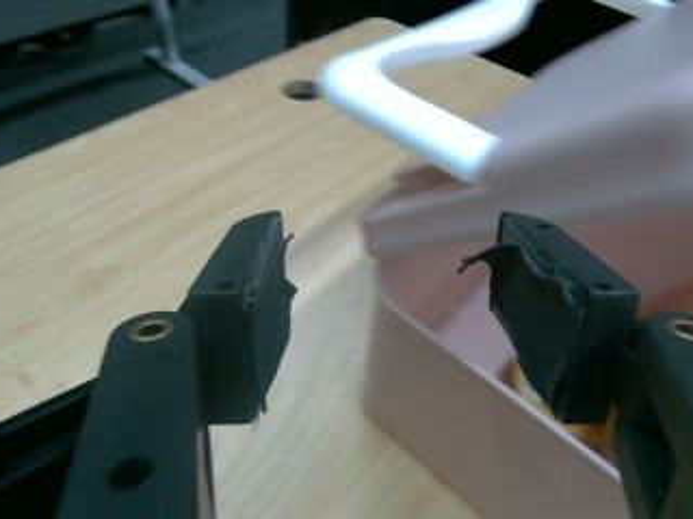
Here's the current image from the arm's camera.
From the camera, how far is the box wall at (460, 422)? (in m)

Looks like 0.220 metres.

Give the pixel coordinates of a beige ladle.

I don't see any beige ladle in this image.

What is the distance between the camera and point (105, 468)? (in m)

Somewhere near 0.049 metres.

Find the lid. Give the pixel, then the depth in m.

(655, 120), 0.115 metres

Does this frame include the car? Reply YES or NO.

NO

